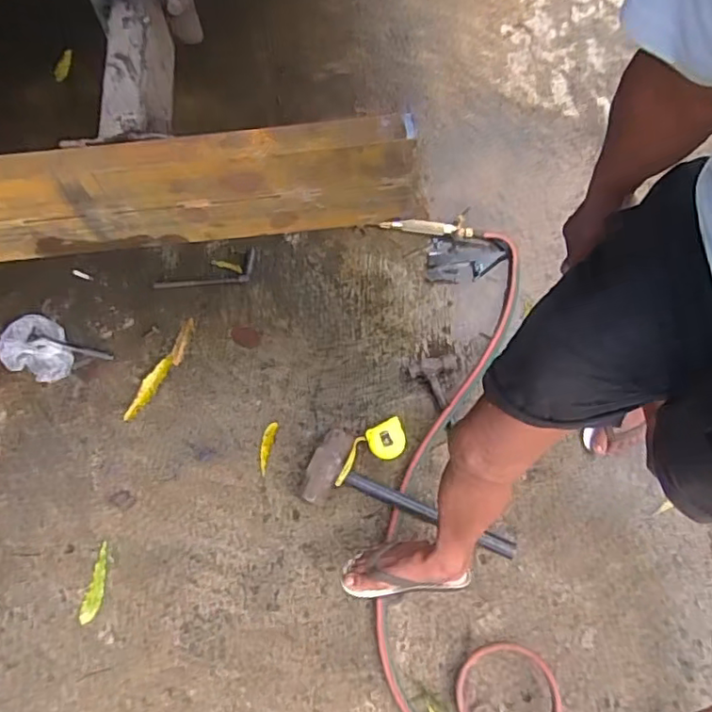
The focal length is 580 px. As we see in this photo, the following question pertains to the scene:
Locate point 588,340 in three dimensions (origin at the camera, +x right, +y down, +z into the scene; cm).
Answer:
(23.7, -1.6, 58.7)

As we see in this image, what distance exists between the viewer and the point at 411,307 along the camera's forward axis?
132.2 cm

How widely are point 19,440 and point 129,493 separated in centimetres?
27.2

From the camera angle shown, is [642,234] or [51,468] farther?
[51,468]

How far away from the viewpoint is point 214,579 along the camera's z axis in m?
1.163

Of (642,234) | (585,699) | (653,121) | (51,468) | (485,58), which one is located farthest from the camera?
(485,58)

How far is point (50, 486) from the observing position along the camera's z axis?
1.223m

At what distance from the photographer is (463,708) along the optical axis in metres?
1.076

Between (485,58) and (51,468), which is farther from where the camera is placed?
(485,58)

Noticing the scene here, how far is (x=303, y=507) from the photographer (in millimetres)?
1198

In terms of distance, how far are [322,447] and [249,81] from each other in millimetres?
967

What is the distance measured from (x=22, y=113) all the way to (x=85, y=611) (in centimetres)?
125.1

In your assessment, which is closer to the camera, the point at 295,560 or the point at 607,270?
the point at 607,270

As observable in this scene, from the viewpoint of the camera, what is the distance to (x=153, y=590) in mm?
1160

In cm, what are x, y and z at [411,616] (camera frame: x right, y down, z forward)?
(10.8, 51.1, 112.8)

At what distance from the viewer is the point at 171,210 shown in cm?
68.9

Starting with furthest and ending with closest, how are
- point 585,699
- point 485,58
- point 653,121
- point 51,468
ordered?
1. point 485,58
2. point 51,468
3. point 585,699
4. point 653,121

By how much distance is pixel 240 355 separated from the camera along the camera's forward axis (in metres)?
1.302

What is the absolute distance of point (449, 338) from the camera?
4.238 feet

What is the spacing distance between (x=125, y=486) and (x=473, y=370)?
784mm

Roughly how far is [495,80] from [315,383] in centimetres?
90.3

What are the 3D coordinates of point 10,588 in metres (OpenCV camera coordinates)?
(-0.697, 0.469, 1.163)

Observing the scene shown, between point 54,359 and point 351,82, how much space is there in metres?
1.000
